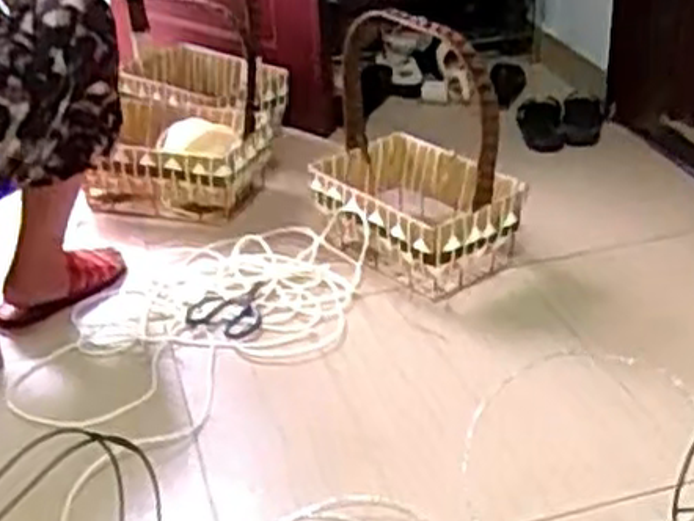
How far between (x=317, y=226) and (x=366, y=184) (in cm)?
11.5

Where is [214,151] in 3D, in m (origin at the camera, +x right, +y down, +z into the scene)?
(-0.237, -0.195, 1.904)

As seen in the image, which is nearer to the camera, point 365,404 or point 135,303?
point 365,404

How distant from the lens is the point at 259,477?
4.549ft

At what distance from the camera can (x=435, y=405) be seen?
4.780 feet

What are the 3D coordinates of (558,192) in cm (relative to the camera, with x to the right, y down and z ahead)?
(42.0, -13.5, 205.3)

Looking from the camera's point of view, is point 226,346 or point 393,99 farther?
point 393,99

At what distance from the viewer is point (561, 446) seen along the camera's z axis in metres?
1.316

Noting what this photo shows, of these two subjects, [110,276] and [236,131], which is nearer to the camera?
[110,276]

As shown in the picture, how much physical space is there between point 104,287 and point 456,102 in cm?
96.9

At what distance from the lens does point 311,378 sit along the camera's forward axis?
1.578m

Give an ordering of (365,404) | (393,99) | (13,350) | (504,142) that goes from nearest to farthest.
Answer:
(365,404), (13,350), (504,142), (393,99)

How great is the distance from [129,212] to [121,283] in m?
0.258

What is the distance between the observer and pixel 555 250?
1810 mm

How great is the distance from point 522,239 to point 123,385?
699mm

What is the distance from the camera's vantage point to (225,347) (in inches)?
64.78

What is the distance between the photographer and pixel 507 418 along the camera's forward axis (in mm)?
1335

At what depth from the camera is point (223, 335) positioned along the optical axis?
1671 millimetres

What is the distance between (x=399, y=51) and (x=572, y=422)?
1.332 m

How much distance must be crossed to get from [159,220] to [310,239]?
0.340m

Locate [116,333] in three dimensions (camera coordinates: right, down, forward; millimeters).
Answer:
(-362, 117, 1669)

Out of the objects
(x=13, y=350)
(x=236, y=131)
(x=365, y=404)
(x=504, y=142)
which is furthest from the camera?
(x=504, y=142)

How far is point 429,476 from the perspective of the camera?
1332 mm
